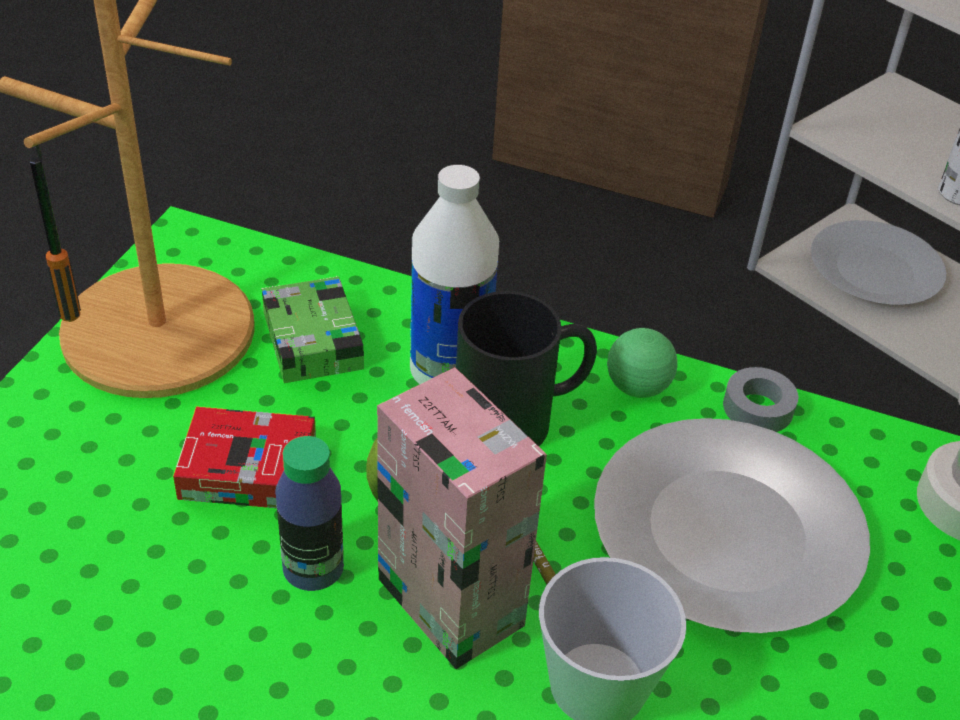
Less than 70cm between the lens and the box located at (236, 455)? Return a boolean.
False

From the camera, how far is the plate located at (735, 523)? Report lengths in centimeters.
95.2cm.

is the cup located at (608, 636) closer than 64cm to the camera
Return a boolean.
False

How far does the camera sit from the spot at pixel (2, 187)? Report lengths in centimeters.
225.1cm.

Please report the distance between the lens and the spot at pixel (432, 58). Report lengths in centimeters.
264.5cm.

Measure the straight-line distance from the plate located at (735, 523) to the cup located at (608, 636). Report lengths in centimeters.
15.1cm.

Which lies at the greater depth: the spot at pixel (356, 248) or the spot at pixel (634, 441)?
The spot at pixel (356, 248).

